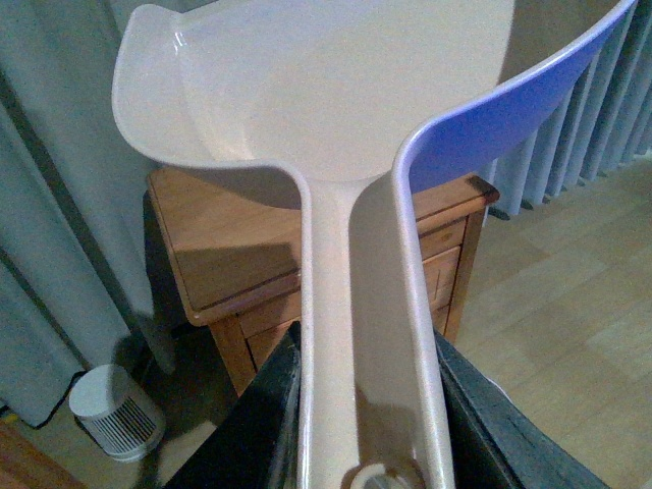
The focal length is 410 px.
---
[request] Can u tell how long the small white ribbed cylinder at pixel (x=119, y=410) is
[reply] It measures roughly 0.206 meters.
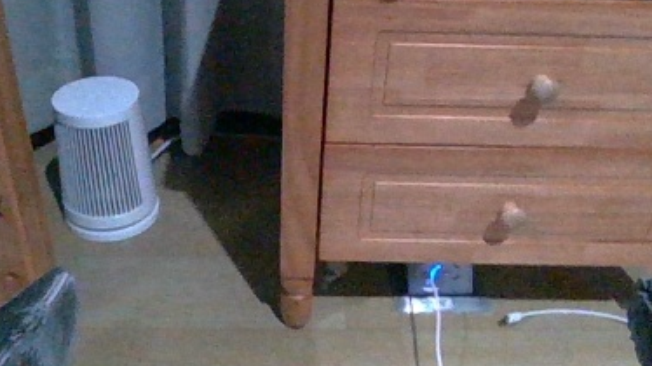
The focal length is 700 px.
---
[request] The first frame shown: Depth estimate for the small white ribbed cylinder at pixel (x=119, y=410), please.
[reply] I'd estimate 0.749 meters.
